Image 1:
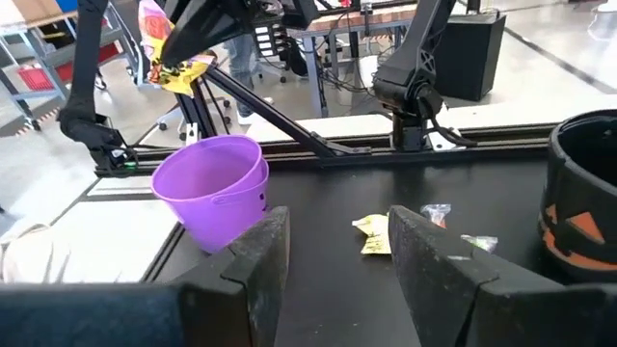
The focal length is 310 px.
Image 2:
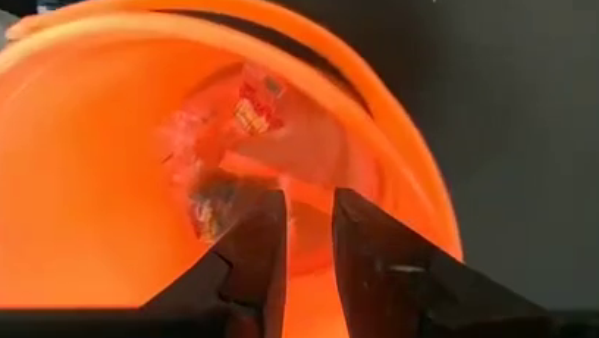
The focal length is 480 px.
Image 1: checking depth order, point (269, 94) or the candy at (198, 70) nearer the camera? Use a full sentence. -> Of the two, point (269, 94) and the candy at (198, 70), the one nearest the camera is the candy at (198, 70).
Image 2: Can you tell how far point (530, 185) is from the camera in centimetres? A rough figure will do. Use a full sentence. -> The distance between the lens and point (530, 185) is 21 cm.
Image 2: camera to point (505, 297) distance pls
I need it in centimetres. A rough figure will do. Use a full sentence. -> The estimated depth of point (505, 297) from the camera is 6 cm.
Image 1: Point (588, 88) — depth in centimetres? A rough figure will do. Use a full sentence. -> The image puts point (588, 88) at a depth of 226 cm.
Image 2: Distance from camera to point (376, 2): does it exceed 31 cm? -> no
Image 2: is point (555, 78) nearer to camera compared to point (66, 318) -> no
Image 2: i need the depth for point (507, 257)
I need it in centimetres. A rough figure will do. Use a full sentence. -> Seen from the camera, point (507, 257) lies at a depth of 22 cm.
